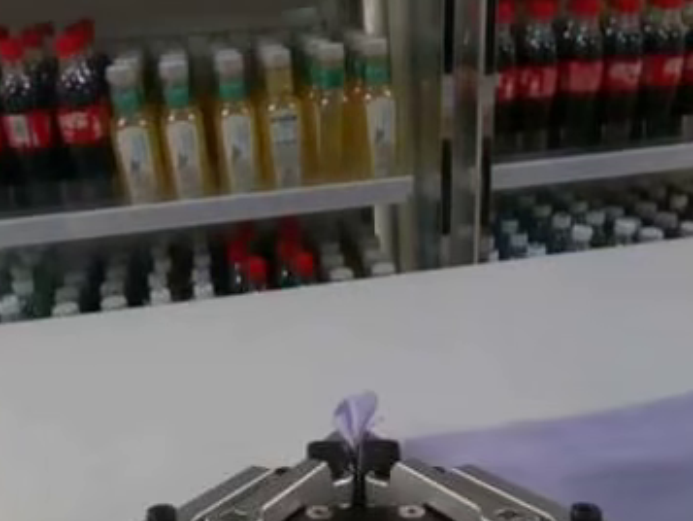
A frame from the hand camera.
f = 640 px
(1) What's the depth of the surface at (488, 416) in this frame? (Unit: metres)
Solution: 0.310 m
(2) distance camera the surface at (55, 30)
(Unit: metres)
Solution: 1.119 m
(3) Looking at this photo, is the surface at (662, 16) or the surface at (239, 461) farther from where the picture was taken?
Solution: the surface at (662, 16)
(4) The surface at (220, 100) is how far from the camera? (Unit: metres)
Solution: 0.920 m
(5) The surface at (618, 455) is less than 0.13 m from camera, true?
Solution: no
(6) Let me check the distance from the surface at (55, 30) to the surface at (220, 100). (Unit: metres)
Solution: 0.427 m
